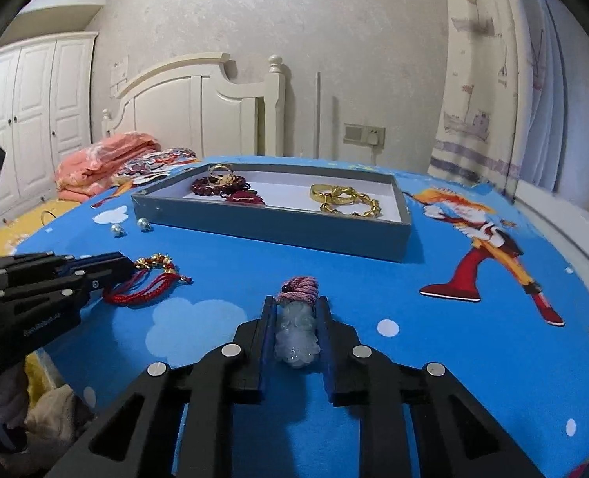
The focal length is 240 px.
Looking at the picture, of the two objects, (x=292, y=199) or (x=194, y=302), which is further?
(x=292, y=199)

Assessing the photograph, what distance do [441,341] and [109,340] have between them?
0.188m

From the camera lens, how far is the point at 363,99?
841 millimetres

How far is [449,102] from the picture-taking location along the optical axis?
53.9 cm

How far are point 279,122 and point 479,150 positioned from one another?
0.782 meters

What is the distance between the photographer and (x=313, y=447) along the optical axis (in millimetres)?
65

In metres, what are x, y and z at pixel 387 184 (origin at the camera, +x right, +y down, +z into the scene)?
(0.126, -0.075, 0.304)

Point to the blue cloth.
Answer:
(489, 364)

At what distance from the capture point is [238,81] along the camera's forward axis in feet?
3.161

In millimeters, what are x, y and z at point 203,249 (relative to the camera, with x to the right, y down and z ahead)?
(-76, 8, 191)

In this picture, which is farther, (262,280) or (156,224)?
(156,224)

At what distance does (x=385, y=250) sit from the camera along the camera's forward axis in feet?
0.570

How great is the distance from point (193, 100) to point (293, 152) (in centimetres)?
61.7

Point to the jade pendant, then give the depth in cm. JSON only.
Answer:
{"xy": [296, 333], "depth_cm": 10.4}

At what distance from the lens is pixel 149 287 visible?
14.2 cm

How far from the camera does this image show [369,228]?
16.8 centimetres

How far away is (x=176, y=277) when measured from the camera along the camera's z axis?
152mm

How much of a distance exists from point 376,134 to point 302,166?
721mm

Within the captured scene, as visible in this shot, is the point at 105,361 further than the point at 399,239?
No
